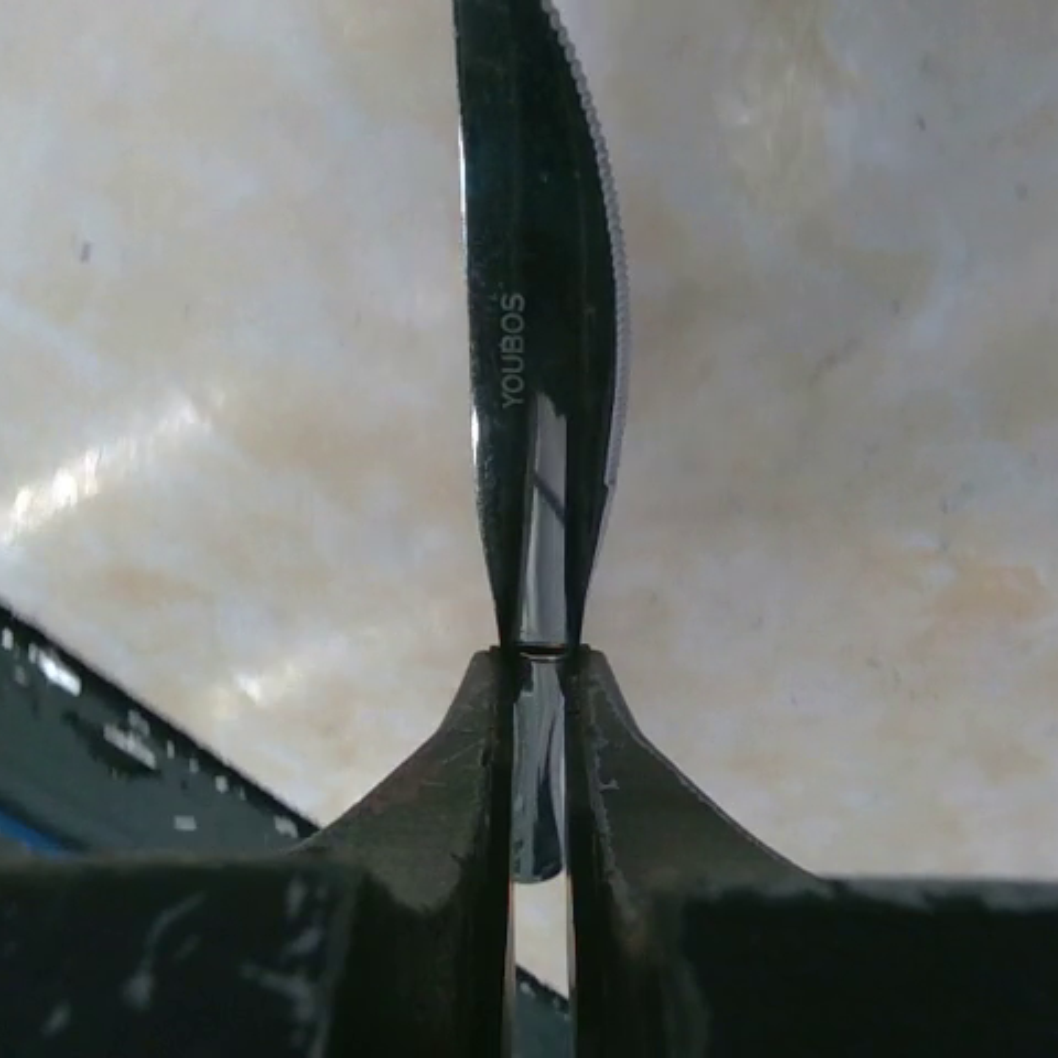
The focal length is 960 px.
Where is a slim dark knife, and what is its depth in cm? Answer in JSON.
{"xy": [536, 181], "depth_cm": 8.1}
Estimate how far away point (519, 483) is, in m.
0.103
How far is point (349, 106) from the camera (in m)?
0.123
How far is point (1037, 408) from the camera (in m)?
0.154
